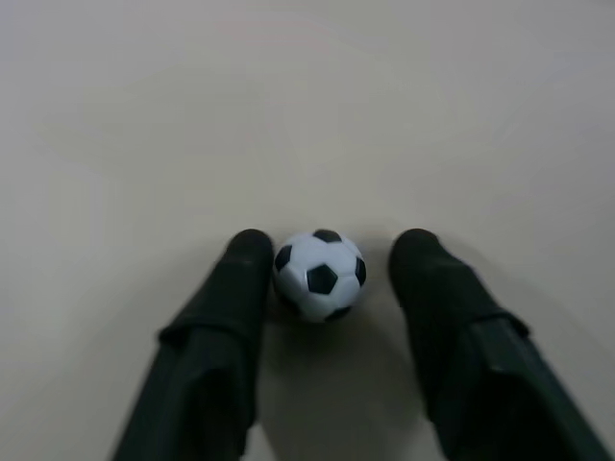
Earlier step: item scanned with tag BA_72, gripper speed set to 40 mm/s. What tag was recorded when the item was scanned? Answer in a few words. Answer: Tag BA_72
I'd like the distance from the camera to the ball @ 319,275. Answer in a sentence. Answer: It's 8.6 centimetres away.
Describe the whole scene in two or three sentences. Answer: A small black and white ball patterned like a soccer ball sits between two dark gripper fingers. The surface behind it is plain and pale, with soft shadows around the fingers. Nothing else is in view.
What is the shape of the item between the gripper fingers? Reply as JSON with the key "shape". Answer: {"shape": "sphere"}
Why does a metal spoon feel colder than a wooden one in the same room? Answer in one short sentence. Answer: Metal conducts heat away from your hand faster than wood does.
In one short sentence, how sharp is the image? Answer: The image is rather soft and slightly blurry.
